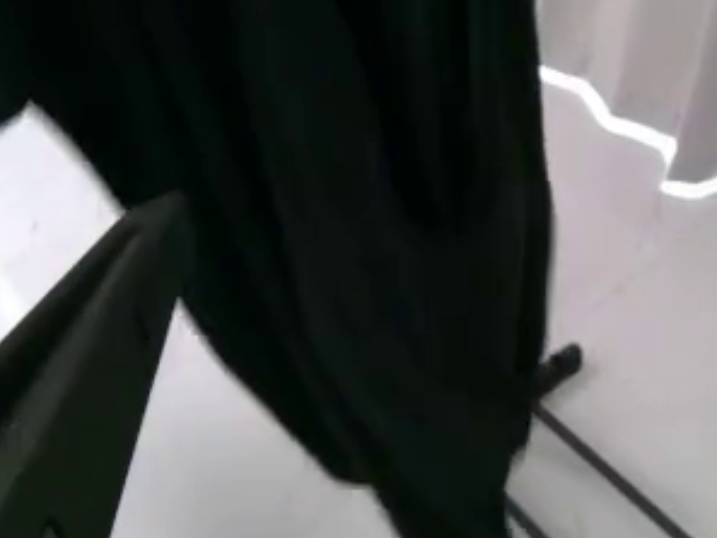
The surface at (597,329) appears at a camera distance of 130.6 cm.
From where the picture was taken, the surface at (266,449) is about 123.5 cm away.
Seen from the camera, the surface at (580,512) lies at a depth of 111.6 cm.
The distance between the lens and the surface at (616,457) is 116.1 cm.
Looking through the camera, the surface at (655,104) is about 149.6 cm away.
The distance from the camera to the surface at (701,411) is 119.1 cm.
